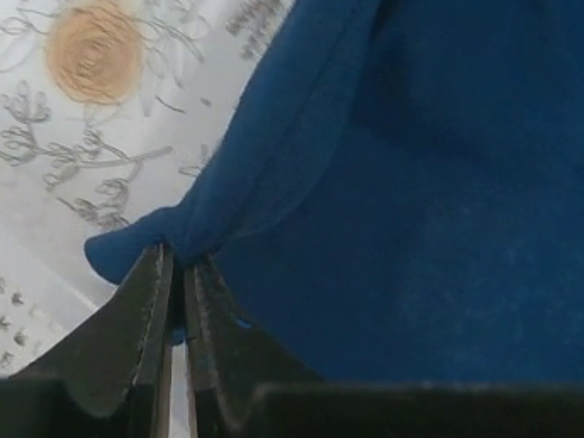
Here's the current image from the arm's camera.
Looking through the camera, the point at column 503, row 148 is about 229 mm away.
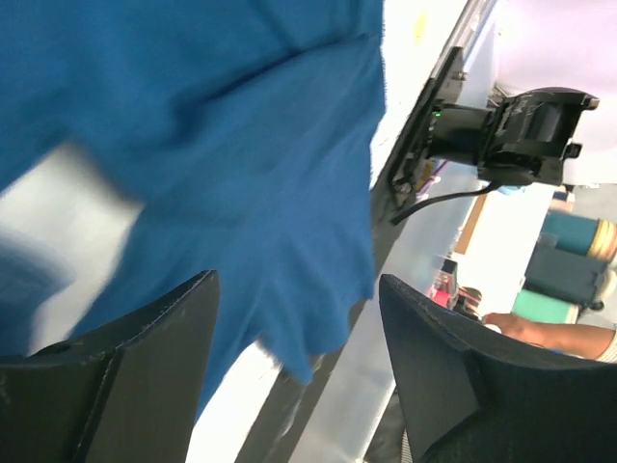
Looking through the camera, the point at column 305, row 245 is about 278 mm away.
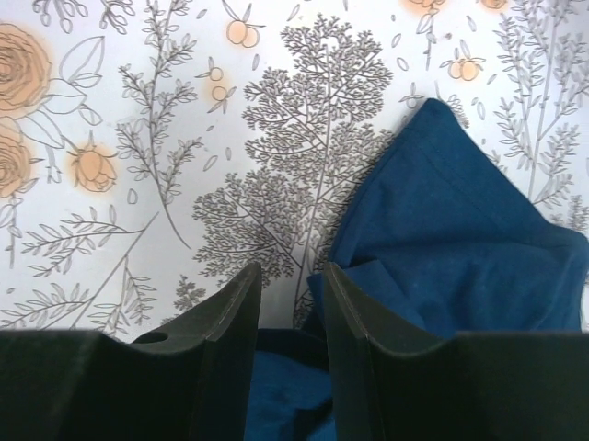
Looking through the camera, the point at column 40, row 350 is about 33 mm away.
